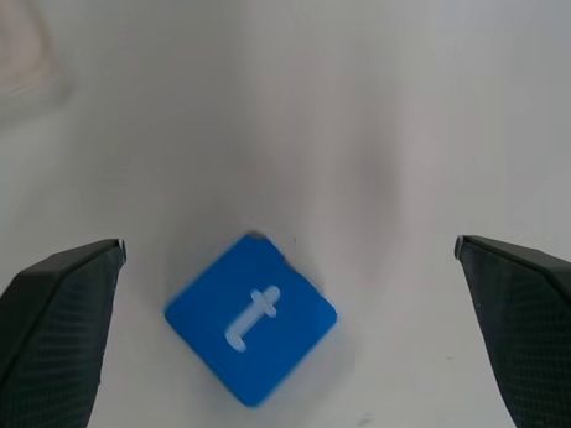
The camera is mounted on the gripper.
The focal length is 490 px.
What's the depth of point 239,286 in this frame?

12.8 centimetres.

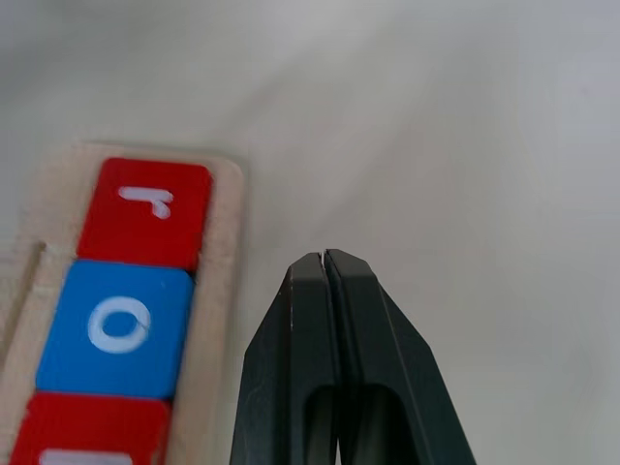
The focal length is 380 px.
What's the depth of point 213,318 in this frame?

10.3 centimetres.

